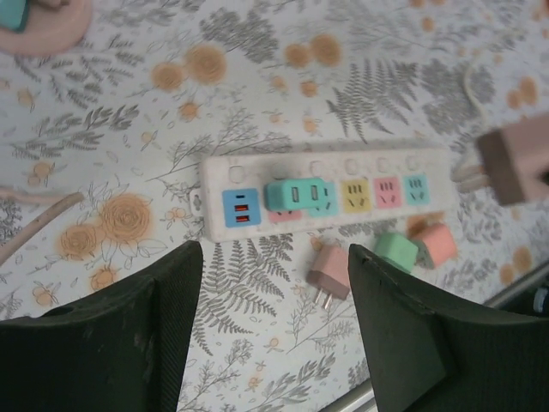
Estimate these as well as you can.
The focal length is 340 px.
Prompt: If this photo were printed on thin paper and viewed from the back against a light, which side would the blue USB outlet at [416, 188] be on, left or right?
Response: left

Prompt: Suppose the robot spins its wrist half a turn around the camera's viewing axis. Would the blue USB outlet then appear right or left of the teal plug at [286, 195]?
Response: left

